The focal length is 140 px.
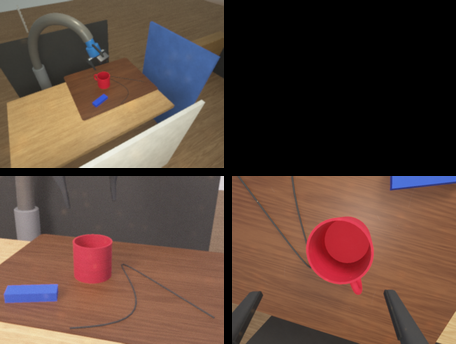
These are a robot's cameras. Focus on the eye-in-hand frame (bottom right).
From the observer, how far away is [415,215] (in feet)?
0.750

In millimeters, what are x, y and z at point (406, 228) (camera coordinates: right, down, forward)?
(105, -52, 237)

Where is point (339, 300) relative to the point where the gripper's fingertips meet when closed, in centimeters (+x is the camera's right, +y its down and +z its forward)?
(0.6, 6.1, 19.2)

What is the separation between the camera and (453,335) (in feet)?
0.949

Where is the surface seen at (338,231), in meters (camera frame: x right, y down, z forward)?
(-0.010, -0.050, 0.251)

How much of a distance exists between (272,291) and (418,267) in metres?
0.305

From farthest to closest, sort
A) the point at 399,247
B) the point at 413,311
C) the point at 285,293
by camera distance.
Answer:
the point at 285,293
the point at 413,311
the point at 399,247

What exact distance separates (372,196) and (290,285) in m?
0.238

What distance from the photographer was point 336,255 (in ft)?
0.868

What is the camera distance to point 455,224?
0.225 metres

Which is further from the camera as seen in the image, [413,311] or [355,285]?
[413,311]

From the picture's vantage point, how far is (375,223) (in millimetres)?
241

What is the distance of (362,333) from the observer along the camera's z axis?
31.8cm

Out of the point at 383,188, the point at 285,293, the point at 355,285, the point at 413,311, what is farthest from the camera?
the point at 285,293

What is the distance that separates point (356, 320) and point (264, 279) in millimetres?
221

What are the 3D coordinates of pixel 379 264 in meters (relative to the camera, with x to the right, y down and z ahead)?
(0.067, 0.008, 0.262)

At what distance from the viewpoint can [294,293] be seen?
31.0 cm

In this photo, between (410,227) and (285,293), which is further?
(285,293)

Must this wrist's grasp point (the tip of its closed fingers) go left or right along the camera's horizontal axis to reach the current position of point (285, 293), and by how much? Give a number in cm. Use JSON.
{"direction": "left", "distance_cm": 11.6}

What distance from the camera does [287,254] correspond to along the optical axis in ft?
0.928

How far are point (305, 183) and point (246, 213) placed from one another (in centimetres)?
13.0

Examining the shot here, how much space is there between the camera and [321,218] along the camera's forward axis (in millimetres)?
251

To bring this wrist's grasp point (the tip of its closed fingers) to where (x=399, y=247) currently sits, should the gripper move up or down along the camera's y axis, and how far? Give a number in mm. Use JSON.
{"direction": "up", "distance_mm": 46}

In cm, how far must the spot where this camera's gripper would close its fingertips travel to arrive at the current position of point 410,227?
19.6

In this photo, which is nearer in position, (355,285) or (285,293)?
(355,285)

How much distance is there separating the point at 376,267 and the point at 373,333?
158 mm

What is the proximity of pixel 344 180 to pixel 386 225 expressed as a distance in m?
0.100
